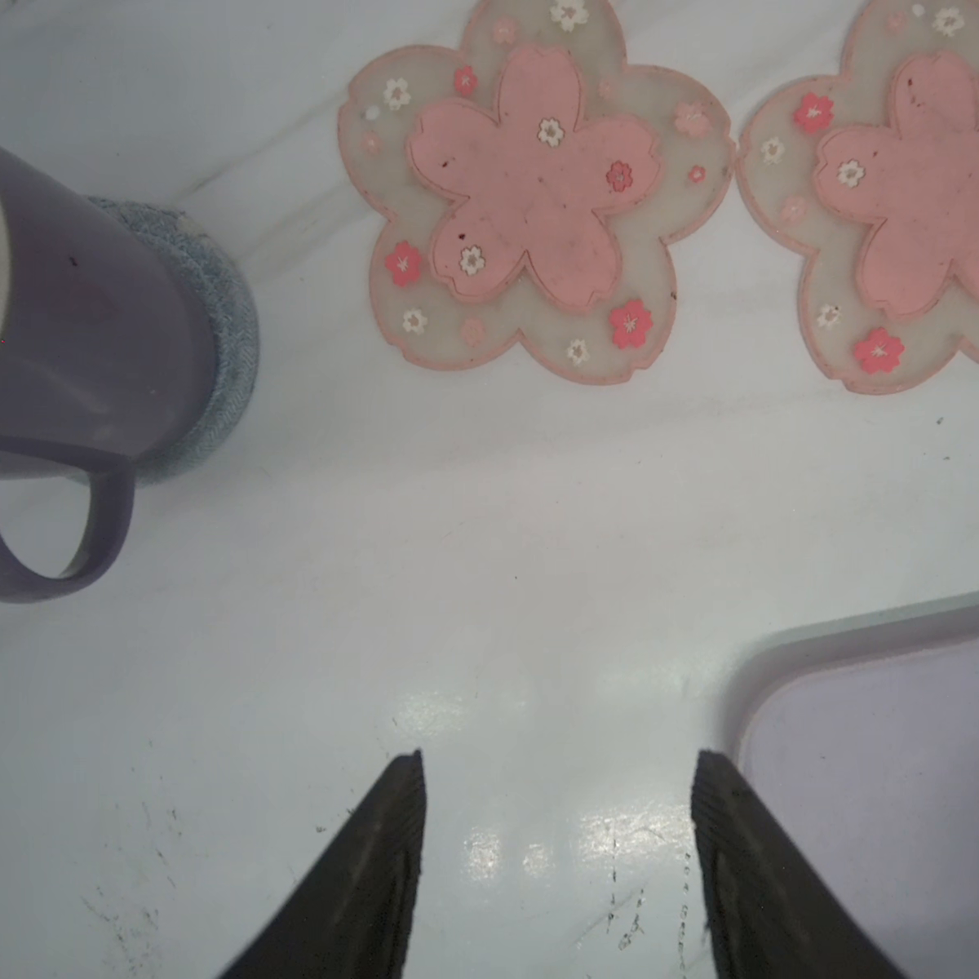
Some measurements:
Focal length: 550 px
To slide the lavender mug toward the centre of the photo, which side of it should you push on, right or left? left
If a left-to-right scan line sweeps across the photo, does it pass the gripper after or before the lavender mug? after
